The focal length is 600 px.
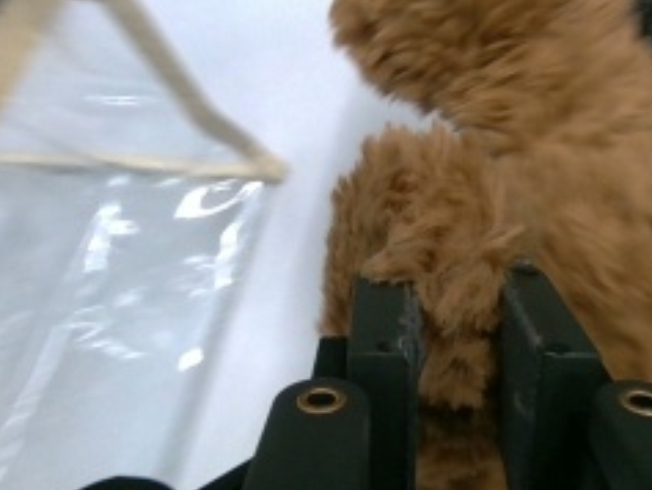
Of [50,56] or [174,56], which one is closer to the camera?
[174,56]

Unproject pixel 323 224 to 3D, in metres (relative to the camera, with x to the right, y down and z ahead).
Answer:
(-0.001, -0.010, 0.302)

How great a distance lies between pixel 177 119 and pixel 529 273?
30.1cm

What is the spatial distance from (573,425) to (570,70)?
0.122 metres

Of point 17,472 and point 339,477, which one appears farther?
point 17,472

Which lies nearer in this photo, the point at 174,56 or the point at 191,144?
the point at 174,56

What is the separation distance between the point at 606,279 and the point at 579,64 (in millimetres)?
79

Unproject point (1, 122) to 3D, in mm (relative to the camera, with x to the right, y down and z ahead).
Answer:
(-205, -78, 405)

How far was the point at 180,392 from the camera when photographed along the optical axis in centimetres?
28.3

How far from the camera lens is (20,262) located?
0.347 meters

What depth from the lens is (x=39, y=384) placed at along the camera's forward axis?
1.006 ft

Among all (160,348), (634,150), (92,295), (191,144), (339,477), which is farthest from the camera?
(191,144)

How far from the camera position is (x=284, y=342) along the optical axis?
0.280 meters

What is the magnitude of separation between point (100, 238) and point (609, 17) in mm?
274

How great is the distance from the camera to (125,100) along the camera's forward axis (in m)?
0.383

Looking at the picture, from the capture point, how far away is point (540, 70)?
0.165m

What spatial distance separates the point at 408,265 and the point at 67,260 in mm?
282

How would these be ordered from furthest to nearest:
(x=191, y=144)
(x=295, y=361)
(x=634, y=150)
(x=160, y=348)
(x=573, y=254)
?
(x=191, y=144)
(x=160, y=348)
(x=295, y=361)
(x=634, y=150)
(x=573, y=254)

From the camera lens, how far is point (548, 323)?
0.080m

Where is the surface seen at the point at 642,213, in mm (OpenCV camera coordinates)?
(66, -7, 118)

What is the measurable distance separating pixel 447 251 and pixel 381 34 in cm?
10.8

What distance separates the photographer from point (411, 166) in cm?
12.7

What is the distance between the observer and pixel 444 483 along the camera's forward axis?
0.335ft
